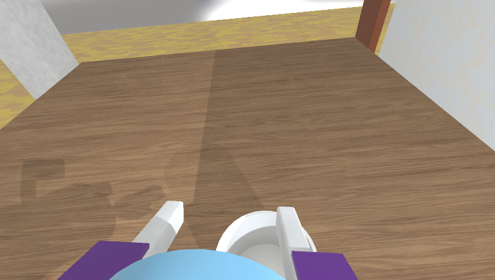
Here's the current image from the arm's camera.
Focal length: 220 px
Q1. Tell the distance of the fingers tips to the mug.
(A) 20.5 cm
(B) 14.2 cm
(C) 9.9 cm
(D) 6.9 cm
A1. (B) 14.2 cm

